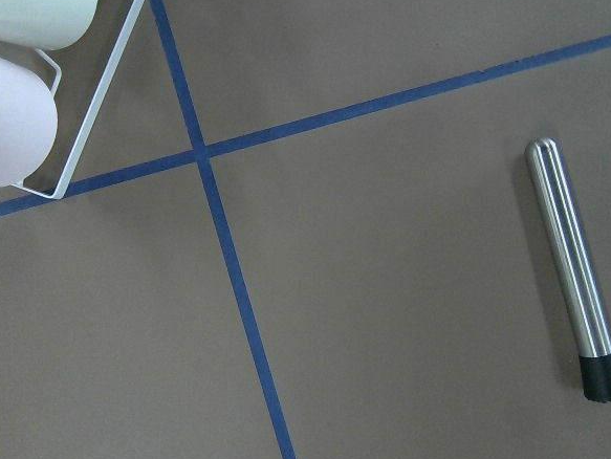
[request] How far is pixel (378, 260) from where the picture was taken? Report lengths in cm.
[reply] Depth: 38.8 cm.
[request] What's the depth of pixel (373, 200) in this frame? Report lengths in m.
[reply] The depth is 0.388 m.
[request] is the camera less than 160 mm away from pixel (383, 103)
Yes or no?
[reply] no
